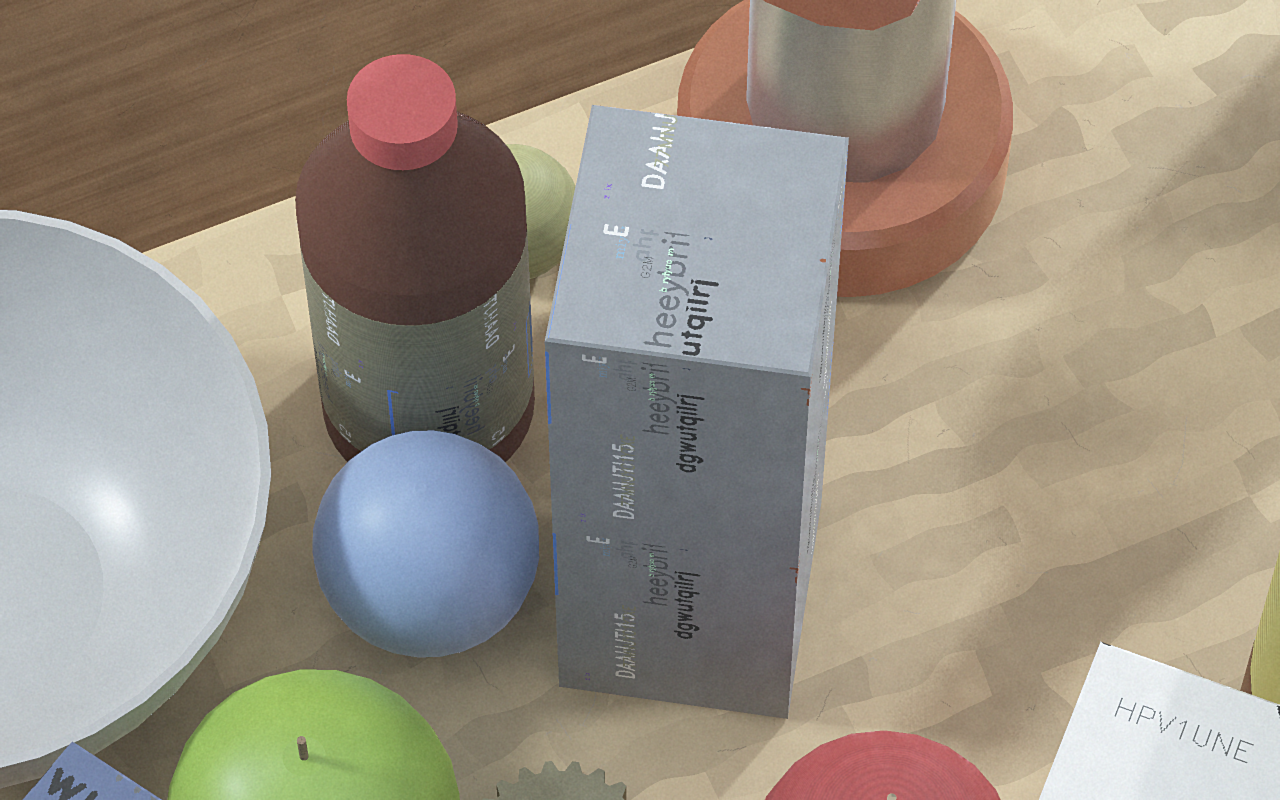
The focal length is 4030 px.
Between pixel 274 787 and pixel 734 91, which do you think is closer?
pixel 274 787

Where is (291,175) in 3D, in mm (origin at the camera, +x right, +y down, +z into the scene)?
(-162, -105, 1880)

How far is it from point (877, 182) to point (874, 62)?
0.209 feet

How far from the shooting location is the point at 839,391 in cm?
125.1

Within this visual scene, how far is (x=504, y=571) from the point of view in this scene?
3.818ft

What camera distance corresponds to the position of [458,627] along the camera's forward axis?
1.164 meters

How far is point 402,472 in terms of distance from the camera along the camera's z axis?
3.808ft

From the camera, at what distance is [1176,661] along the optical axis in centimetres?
120.3

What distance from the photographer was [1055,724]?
46.94 inches

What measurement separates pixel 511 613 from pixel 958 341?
0.179 meters

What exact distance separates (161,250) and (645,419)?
10.82 inches

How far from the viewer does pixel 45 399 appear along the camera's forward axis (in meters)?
1.230

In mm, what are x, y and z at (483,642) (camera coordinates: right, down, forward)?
(-47, 73, 1207)

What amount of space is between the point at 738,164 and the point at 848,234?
0.613 feet

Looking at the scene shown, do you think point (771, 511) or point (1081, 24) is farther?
point (1081, 24)

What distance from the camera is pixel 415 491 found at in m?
1.156

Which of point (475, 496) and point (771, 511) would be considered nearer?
point (771, 511)
